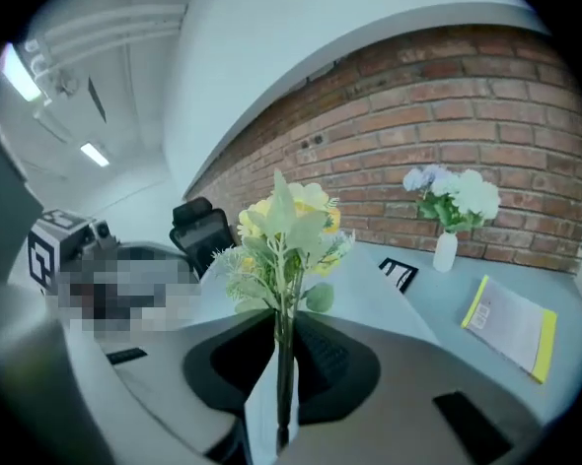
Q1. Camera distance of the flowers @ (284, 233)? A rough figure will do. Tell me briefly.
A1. Estimated at 0.12 meters.

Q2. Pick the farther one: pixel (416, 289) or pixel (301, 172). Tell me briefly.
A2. Looks like pixel (301, 172).

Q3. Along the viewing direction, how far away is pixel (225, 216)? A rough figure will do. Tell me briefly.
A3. Close to 1.27 meters.

